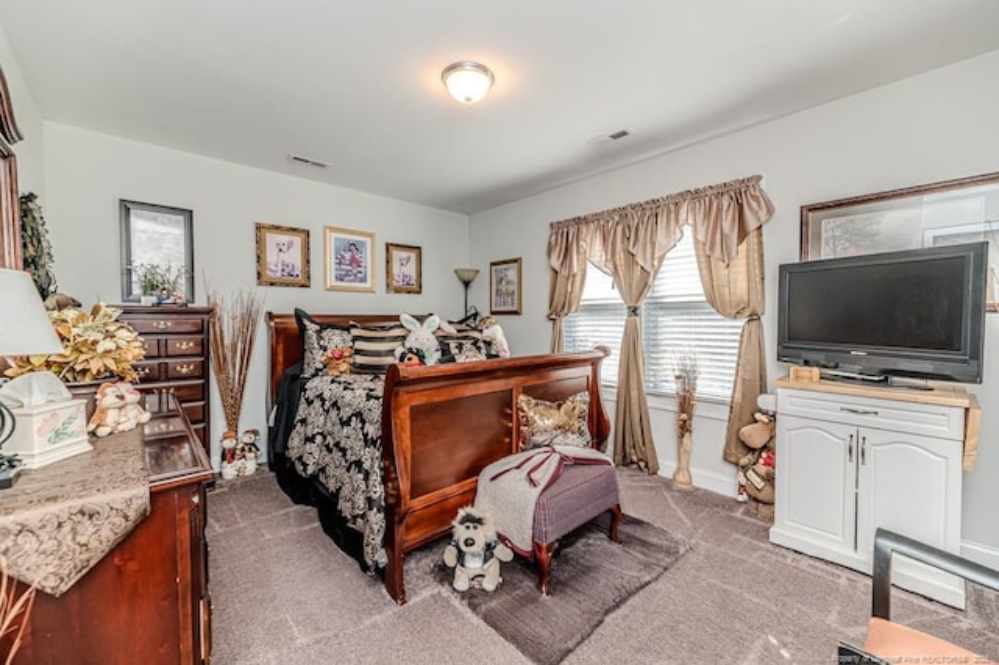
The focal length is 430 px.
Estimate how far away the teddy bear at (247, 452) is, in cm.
351.6
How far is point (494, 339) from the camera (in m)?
3.74
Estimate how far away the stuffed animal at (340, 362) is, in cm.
330.1
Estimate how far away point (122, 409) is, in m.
1.32
